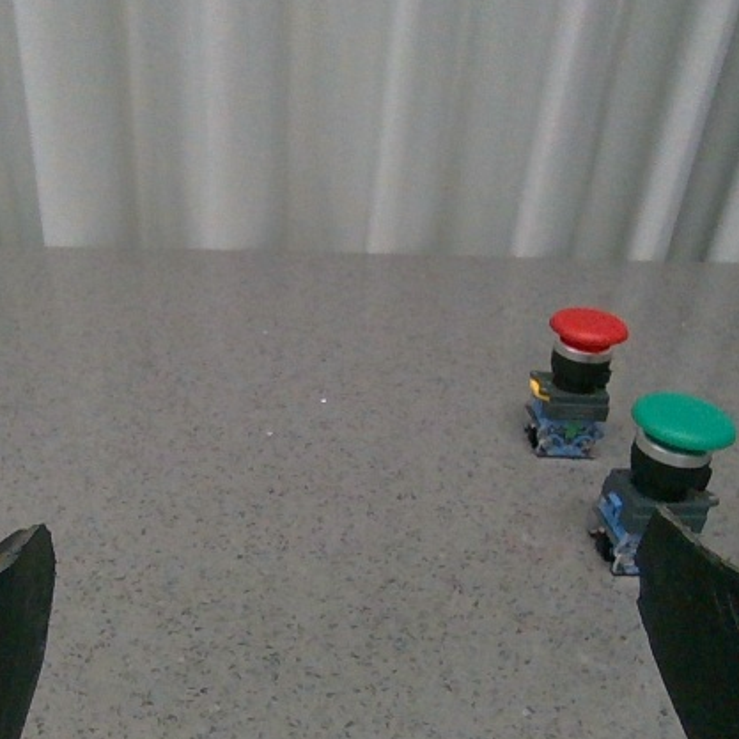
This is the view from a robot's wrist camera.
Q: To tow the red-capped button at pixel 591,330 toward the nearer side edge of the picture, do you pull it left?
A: No
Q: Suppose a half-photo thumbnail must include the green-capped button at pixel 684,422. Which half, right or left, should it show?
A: Right
